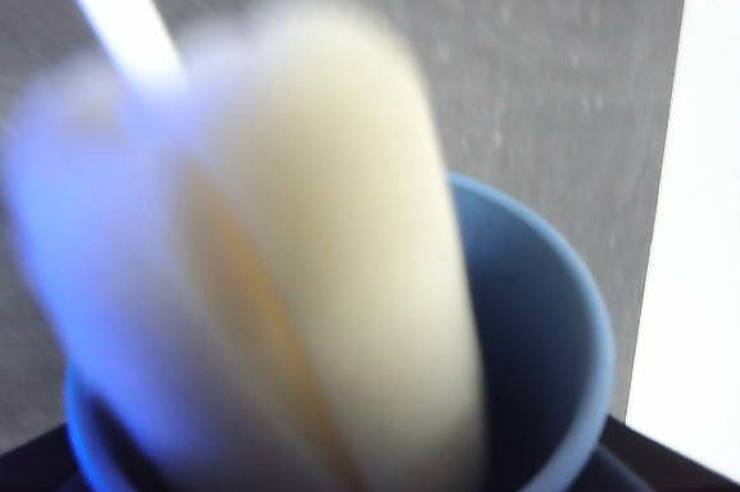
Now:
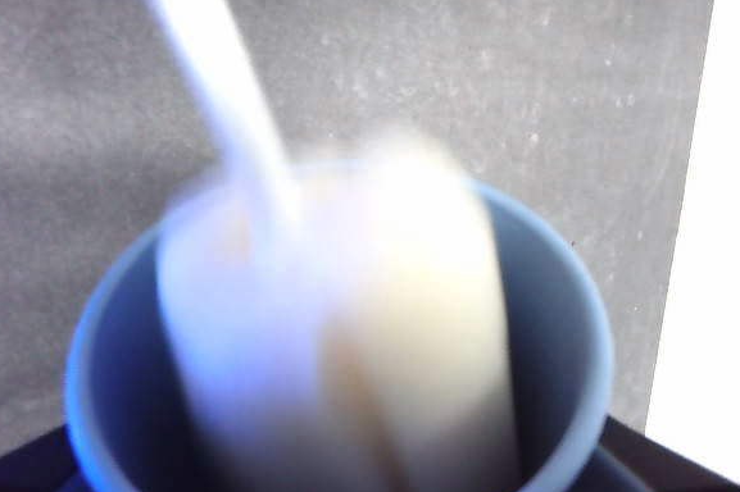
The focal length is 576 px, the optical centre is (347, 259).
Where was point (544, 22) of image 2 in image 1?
[505, 17]
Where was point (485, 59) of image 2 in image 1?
[443, 54]
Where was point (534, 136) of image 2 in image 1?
[497, 136]
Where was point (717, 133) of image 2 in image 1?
[689, 138]
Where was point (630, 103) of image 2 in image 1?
[599, 104]
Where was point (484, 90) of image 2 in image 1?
[441, 85]
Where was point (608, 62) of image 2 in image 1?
[574, 61]
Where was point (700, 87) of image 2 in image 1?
[672, 91]
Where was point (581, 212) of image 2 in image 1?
[550, 215]
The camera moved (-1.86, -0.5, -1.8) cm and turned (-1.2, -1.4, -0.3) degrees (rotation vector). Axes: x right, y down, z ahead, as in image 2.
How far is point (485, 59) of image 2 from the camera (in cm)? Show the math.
Same point in image 1: (443, 54)
Lens distortion: small
Without the rotation = (443, 54) rotated by (1.2, 1.4, 0.3) degrees = (459, 40)
Parallax in x = 459 - 485 = -26 px
Pixels from centre = 459 - 347 = 112 px
Depth = (focal length * move right - pixels from centre * move ahead) / parallax = (576 * (-1.86) - 112 * (-1.8)) / (-26) = (-1071.36 - (-201.6)) / (-26) = -869.76 / (-26) = 33.5 cm
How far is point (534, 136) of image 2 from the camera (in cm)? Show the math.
Same point in image 1: (497, 136)
Lens distortion: small
Without the rotation = (497, 136) rotated by (1.2, 1.4, 0.3) degrees = (514, 123)
Parallax in x = 514 - 534 = -20 px
Pixels from centre = 514 - 347 = 167 px
Depth = (focal length * move right - pixels from centre * move ahead) / parallax = (576 * (-1.86) - 167 * (-1.8)) / (-20) = (-1071.36 - (-300.6)) / (-20) = -770.76 / (-20) = 38.5 cm
